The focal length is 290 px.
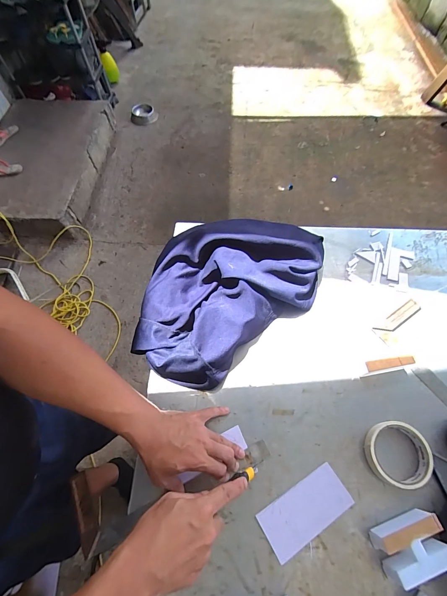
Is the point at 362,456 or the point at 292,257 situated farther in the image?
the point at 292,257

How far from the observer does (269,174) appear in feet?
6.16

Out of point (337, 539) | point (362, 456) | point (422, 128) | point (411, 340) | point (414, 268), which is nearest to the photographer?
point (337, 539)

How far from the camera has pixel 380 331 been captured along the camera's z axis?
1.804 ft

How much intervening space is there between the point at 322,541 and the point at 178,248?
0.53 meters

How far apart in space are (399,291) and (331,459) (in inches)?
13.84

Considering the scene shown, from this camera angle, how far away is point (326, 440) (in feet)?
1.55

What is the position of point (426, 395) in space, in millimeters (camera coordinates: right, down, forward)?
(353, 169, 503)

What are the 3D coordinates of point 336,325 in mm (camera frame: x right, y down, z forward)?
(220, 54, 562)

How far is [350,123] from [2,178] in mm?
2310

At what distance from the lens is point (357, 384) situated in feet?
1.68

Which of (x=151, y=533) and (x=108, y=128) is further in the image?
(x=108, y=128)

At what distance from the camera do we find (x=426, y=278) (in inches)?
23.58

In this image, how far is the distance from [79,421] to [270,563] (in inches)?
16.03

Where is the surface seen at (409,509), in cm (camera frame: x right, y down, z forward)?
(27.5, 31.2, 42.8)

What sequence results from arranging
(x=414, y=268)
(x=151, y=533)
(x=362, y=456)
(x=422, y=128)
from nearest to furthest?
(x=151, y=533)
(x=362, y=456)
(x=414, y=268)
(x=422, y=128)

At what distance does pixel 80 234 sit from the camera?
170.8 cm

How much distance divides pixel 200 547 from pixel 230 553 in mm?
136

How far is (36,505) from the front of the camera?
50.5 centimetres

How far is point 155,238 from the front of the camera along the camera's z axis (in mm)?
1672

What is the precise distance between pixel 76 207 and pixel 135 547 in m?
1.83

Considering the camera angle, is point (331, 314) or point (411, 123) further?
point (411, 123)

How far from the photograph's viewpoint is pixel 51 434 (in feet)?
1.65
